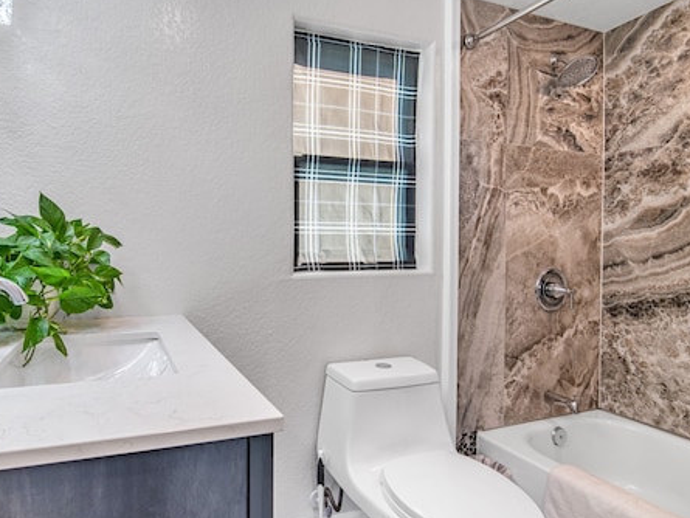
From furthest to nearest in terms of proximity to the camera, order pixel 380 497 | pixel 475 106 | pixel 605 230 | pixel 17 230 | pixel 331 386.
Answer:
1. pixel 605 230
2. pixel 475 106
3. pixel 331 386
4. pixel 380 497
5. pixel 17 230

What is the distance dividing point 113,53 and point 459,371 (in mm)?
1831

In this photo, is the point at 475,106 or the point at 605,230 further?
the point at 605,230

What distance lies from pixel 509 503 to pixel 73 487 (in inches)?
47.7

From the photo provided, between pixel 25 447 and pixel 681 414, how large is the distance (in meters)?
2.50

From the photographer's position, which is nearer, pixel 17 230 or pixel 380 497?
pixel 17 230

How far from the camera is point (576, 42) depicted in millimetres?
2419

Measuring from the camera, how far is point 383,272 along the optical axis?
196 cm

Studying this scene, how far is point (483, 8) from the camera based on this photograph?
214 centimetres

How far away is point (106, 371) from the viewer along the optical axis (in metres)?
1.22

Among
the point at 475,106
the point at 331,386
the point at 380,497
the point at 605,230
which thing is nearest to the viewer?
the point at 380,497

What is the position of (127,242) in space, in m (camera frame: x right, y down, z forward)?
(-0.73, -0.05, 1.49)

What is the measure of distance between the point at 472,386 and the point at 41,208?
1.82 meters

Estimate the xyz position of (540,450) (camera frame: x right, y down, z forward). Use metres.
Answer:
(0.86, 0.85, 2.21)

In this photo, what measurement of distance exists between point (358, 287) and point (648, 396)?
148cm

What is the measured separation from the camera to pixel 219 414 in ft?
2.31

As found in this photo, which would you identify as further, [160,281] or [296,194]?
[296,194]

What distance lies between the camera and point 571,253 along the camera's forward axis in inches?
95.3

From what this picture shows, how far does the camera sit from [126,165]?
4.87 feet

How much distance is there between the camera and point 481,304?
2170 mm

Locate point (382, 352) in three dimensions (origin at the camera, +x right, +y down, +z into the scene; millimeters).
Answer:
(144, 384, 1965)

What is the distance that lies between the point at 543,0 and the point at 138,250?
5.60ft

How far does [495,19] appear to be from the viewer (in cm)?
218
